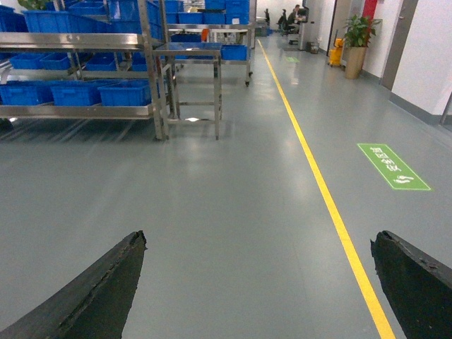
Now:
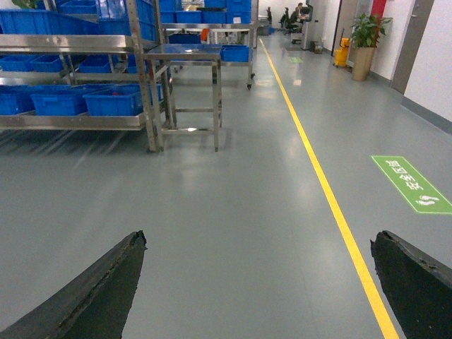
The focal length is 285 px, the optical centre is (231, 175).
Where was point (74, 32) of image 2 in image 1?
[90, 31]
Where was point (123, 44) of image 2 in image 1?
[135, 42]
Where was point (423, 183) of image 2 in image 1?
[401, 165]
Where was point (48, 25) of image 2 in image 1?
[68, 25]
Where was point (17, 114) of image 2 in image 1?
[37, 104]
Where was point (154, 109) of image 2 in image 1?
[161, 101]
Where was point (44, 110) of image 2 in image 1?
[62, 101]
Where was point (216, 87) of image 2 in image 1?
[217, 81]
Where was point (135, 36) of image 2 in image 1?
[146, 34]
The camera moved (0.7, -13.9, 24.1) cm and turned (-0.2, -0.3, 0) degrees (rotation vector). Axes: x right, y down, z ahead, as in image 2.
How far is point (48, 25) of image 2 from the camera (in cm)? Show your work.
Match in image 1: (68, 25)
Lens distortion: small
Corrected for the turn = (68, 25) rotated by (0.2, 0.3, 0) degrees = (70, 24)
Parallax in x = 70 - 48 = 22 px
Pixels from centre = 70 - 231 = -161 px
Depth = (focal length × move right - pixels from centre × move ahead) / parallax = (285 × 0.7 - (-161) × 24.1) / 22 = (199.5 - (-3880.1)) / 22 = 4079.6 / 22 = 185.4 cm
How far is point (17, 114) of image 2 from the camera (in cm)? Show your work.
Match in image 1: (37, 104)
Lens distortion: small
Corrected for the turn = (37, 104) rotated by (0.2, 0.3, 0) degrees = (39, 103)
Parallax in x = 39 - 17 = 22 px
Pixels from centre = 39 - 231 = -192 px
Depth = (focal length × move right - pixels from centre × move ahead) / parallax = (285 × 0.7 - (-192) × 24.1) / 22 = (199.5 - (-4627.2)) / 22 = 4826.7 / 22 = 219.4 cm
